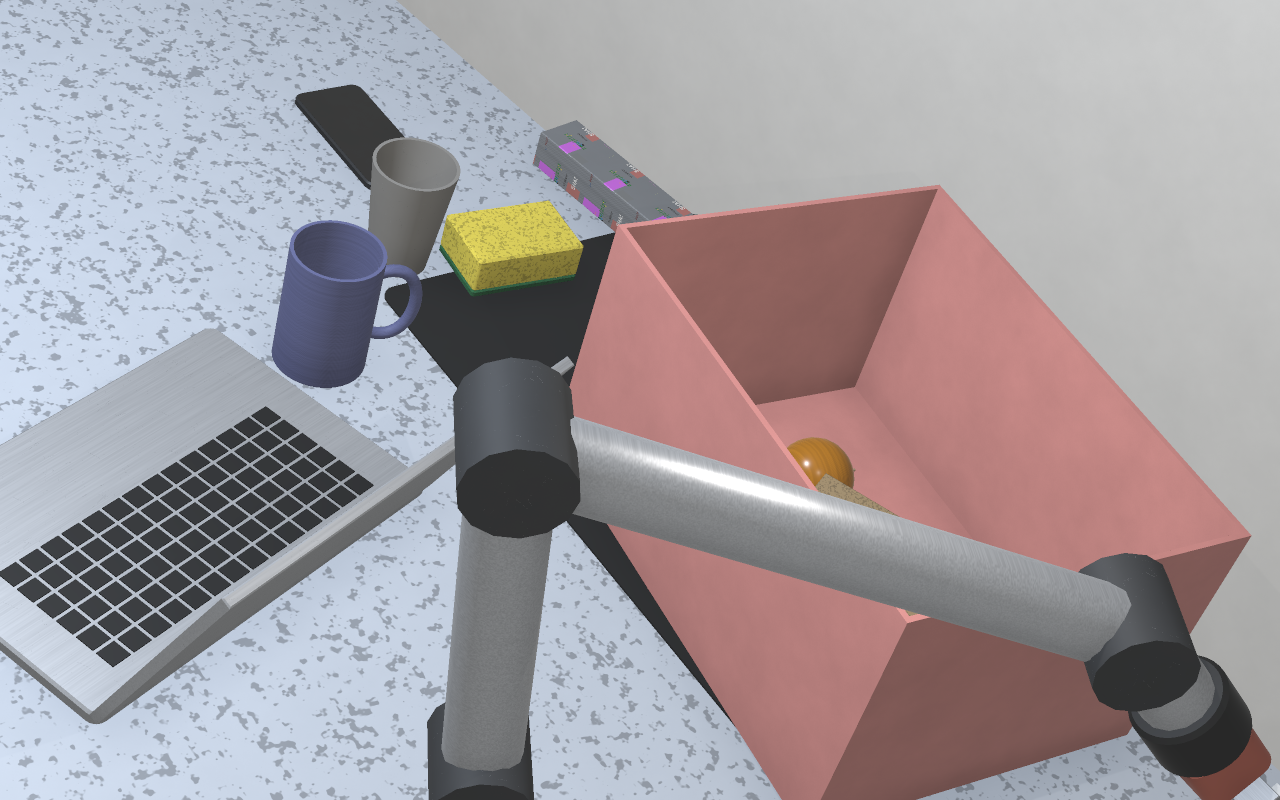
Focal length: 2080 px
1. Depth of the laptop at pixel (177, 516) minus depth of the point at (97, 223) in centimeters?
-24
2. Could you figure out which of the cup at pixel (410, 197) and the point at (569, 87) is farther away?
point at (569, 87)
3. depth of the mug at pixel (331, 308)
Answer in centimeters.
159
